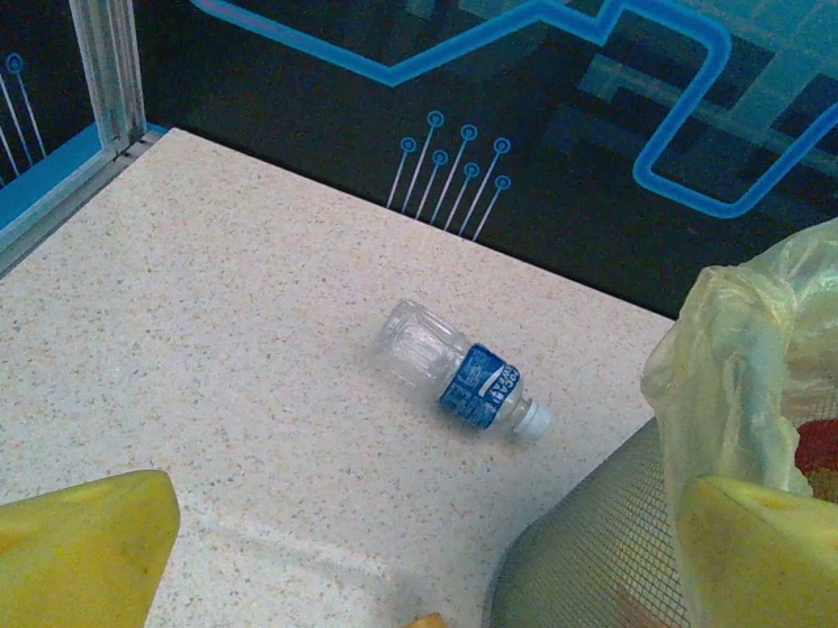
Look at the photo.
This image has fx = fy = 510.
Q: How far ahead, along the approach direction, is the bin at (x=589, y=564) from the gripper fingers? Roughly is fine.
A: 4 inches
Q: Tell the distance of the fingers tips to the bag liner at (x=746, y=353). Roughly is fine.
A: 5 inches
Q: In the tool frame, where vertically is the bin at (x=589, y=564) compared with the gripper's line of pointing? Roughly is fine.
A: 6 inches down
Q: hmm, the bin at (x=589, y=564)... left of my hand or right?
A: Right
